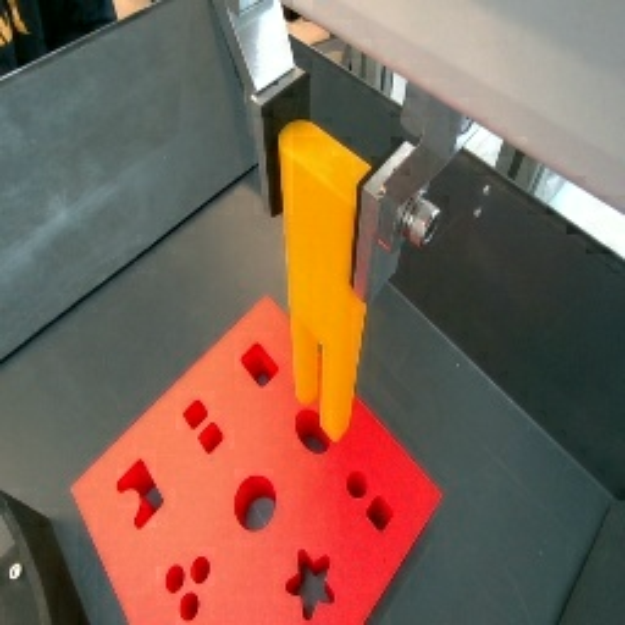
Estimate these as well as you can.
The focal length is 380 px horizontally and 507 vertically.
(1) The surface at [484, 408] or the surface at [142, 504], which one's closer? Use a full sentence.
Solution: Comparing the surface at [142, 504] with the surface at [484, 408], the nearer to the camera is the surface at [142, 504].
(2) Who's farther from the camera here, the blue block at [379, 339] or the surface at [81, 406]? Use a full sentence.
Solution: I can't answer that: there isn't a blue block in the photo.
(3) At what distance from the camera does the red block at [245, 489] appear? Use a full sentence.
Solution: The distance between the camera and the red block at [245, 489] comes out to 34.3 cm.
